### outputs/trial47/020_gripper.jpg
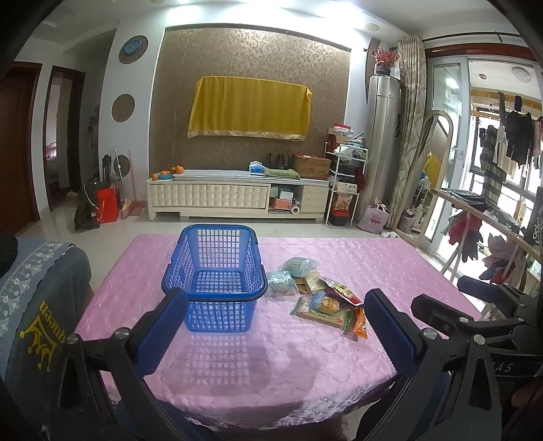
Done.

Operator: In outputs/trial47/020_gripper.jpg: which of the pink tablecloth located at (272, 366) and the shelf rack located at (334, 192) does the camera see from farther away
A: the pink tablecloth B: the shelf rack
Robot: B: the shelf rack
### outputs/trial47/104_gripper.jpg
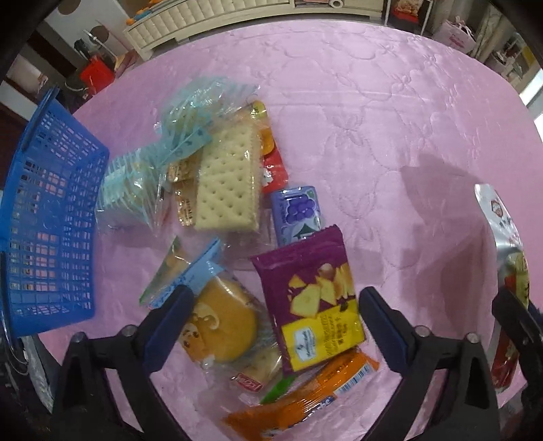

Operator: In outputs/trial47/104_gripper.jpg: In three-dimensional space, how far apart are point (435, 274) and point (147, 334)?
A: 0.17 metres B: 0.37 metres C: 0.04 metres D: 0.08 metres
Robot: A: 0.17 metres
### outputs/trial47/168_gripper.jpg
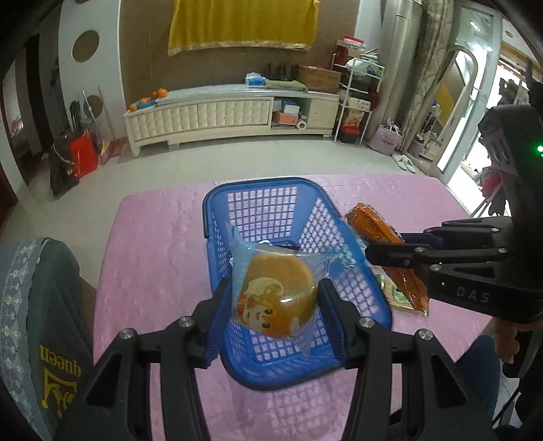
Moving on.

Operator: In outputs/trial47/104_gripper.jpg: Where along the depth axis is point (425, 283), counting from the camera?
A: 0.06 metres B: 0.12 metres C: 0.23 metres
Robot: B: 0.12 metres
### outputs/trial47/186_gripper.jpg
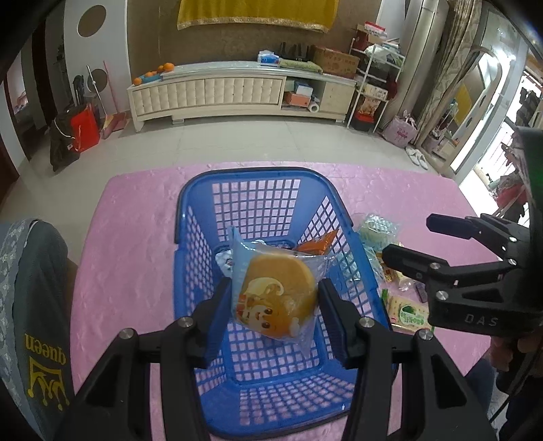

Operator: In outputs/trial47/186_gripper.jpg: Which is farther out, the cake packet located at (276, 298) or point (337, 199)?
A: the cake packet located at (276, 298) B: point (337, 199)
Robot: B: point (337, 199)
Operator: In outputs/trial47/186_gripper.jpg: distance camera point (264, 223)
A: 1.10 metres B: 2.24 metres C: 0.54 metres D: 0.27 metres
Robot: D: 0.27 metres
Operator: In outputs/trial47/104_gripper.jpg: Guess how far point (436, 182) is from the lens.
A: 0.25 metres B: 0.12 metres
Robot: B: 0.12 metres
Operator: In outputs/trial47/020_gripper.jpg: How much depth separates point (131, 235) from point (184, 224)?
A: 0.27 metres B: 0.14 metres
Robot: A: 0.27 metres
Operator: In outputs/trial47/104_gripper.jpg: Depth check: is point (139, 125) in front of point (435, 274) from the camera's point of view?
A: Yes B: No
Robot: B: No
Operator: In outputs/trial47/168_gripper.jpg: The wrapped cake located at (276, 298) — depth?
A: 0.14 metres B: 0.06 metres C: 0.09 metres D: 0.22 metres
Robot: C: 0.09 metres
